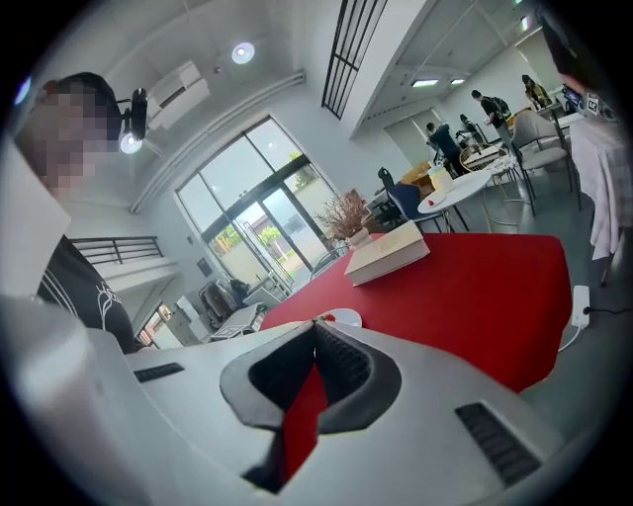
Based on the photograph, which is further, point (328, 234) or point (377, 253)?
point (328, 234)

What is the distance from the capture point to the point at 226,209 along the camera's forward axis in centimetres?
342.4

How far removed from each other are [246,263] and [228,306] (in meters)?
1.148

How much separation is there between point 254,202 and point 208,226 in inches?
55.92

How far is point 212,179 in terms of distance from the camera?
333.0 cm

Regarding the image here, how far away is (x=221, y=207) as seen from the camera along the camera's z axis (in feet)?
11.163

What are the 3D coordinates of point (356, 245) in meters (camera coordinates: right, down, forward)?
(0.161, -0.020, 0.584)

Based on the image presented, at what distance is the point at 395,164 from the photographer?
3.419m

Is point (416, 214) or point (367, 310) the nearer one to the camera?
point (367, 310)

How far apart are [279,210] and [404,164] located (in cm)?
362.1

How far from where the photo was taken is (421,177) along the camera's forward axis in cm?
300.1

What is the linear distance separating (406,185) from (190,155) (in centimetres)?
495.0

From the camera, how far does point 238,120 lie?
2.959 m

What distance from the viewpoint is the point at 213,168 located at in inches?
130.34

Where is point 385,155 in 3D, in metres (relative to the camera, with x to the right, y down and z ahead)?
(1.838, -2.539, 3.387)

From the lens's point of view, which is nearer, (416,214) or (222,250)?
(416,214)

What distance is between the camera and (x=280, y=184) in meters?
3.526
